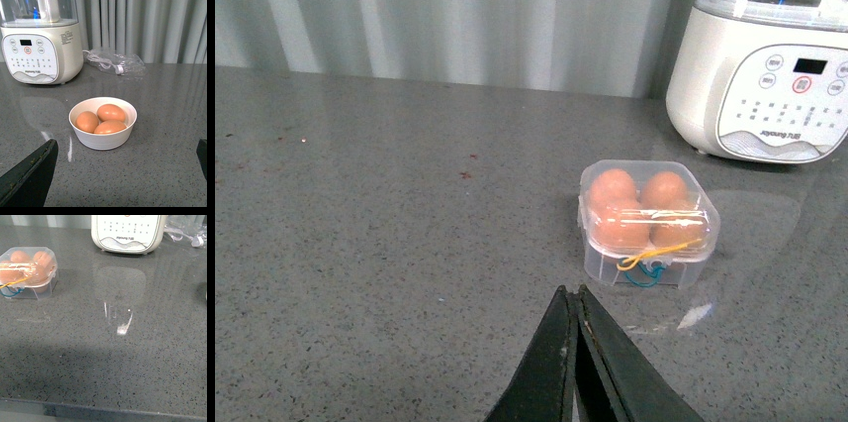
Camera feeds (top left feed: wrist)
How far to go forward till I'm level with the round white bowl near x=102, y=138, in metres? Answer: 0.125 m
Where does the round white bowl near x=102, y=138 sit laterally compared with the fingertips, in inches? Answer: 0.8 in left
